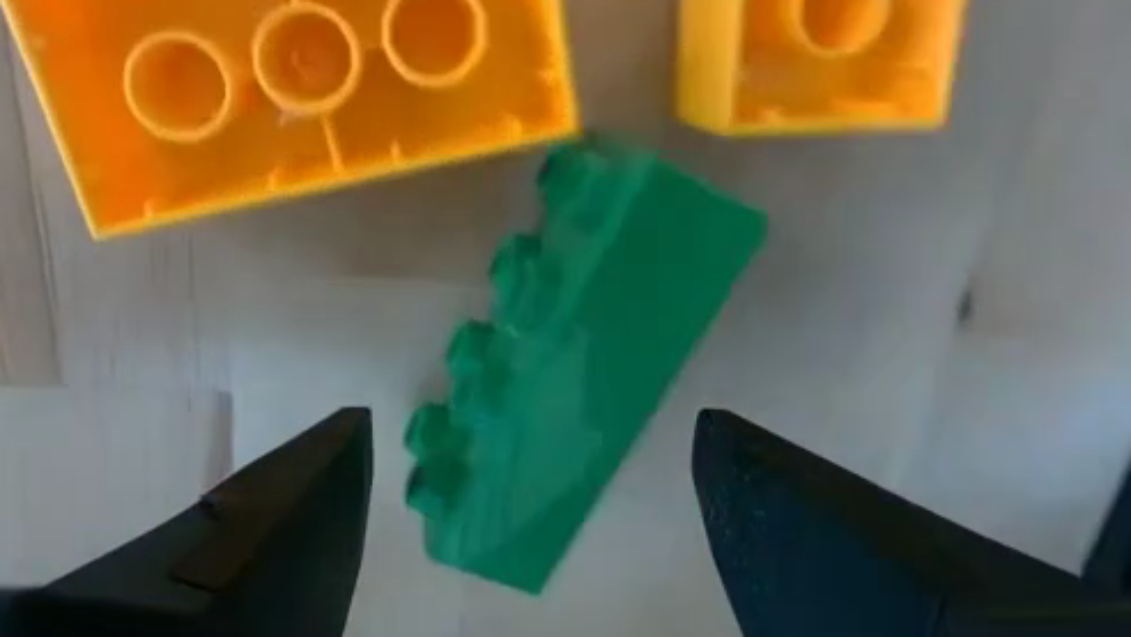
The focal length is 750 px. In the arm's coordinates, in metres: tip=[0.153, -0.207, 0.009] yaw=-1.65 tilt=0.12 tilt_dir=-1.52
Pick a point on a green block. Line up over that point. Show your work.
Green block: at (578, 366)
Spot straight below the gripper: (547, 447)
Offset right in the image ≈ 0.004 m
Offset up in the image ≈ 0.014 m
Image right, in the arm's axes = (cos(yaw), sin(yaw)) = (cos(-1.65), sin(-1.65)) = (-0.079, -0.997)
Image up, in the arm's axes = (-sin(yaw), cos(yaw)) = (0.997, -0.079)
Move = offset right × image right + offset up × image up = 0.004 × (-0.079, -0.997) + 0.014 × (0.997, -0.079) = (0.014, -0.005) m
Goal = tip + move = (0.153, -0.207) + (0.014, -0.005) = (0.167, -0.212) m
Length of the move = √(0.014² + (-0.005)²) = 0.015 m
Lined up before the move (within 0.02 m)? 0.015 < 0.02, so yes
